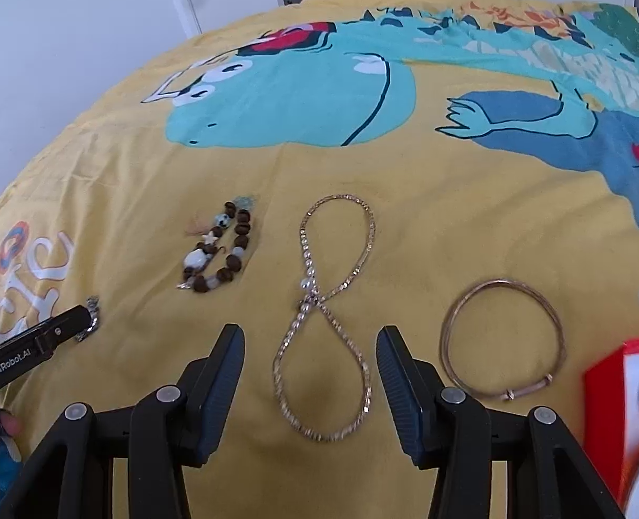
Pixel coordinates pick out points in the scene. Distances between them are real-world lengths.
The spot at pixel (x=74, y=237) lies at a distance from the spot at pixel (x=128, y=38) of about 186.7 cm.
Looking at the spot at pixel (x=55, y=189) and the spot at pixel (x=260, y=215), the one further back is the spot at pixel (x=55, y=189).
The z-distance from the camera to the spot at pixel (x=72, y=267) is 23.9 cm.
